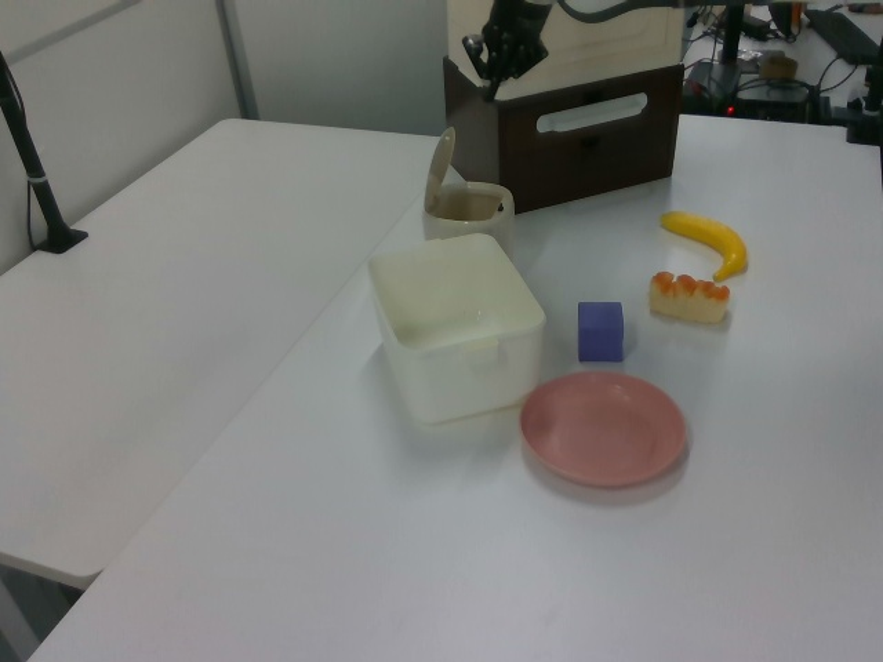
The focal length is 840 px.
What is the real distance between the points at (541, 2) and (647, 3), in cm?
18.4
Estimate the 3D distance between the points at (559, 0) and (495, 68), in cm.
22.3
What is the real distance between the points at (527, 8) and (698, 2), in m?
0.252
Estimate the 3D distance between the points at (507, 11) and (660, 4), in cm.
23.9
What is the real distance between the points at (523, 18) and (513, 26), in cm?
1.8
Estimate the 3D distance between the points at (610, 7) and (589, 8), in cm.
2.3
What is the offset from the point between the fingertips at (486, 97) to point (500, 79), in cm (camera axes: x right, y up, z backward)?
1.8, 1.5, 3.8
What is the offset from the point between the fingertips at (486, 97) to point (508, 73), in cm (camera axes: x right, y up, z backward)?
2.9, 2.2, 4.3
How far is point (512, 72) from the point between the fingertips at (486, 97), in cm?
5.7
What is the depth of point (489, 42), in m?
1.142
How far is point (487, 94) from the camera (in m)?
1.224
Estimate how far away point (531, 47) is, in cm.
117.2
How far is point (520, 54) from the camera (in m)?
1.166
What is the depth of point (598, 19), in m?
0.963
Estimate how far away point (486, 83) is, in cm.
120.9
